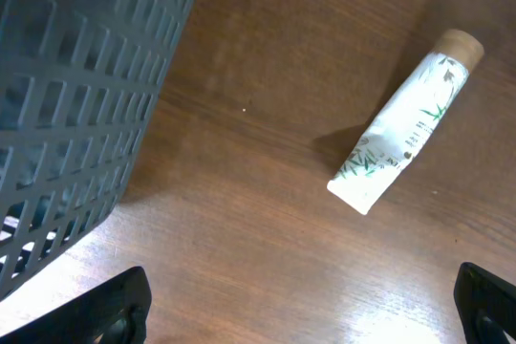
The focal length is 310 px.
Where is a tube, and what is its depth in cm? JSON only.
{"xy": [394, 139], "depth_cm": 33.5}
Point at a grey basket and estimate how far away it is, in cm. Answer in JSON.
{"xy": [86, 49], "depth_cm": 17.8}
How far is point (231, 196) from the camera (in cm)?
36.7
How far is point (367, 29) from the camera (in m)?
0.343
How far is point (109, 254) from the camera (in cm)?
37.3
